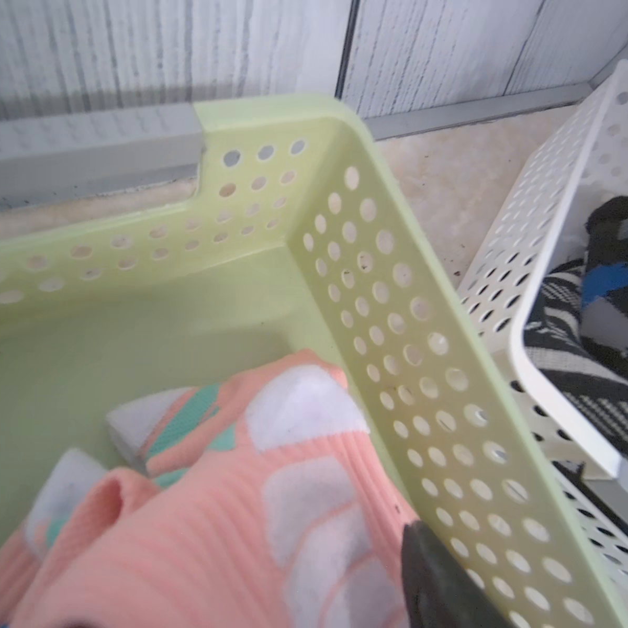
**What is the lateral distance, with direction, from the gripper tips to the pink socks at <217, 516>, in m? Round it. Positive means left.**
0.02

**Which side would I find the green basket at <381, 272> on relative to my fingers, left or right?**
right

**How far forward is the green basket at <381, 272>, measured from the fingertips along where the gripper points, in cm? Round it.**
8

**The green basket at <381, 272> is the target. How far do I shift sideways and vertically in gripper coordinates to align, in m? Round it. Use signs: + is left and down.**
-0.04, -0.04

